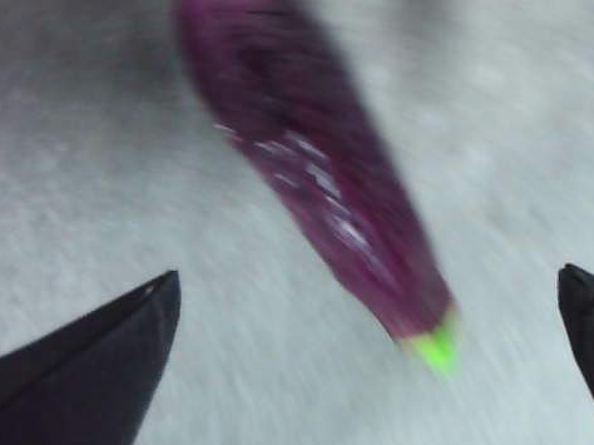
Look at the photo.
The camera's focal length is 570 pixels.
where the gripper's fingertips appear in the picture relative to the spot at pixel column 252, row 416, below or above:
above
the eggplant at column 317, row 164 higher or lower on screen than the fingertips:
higher
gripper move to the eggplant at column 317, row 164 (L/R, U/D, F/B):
left 17 millimetres, then up 11 millimetres, then forward 54 millimetres
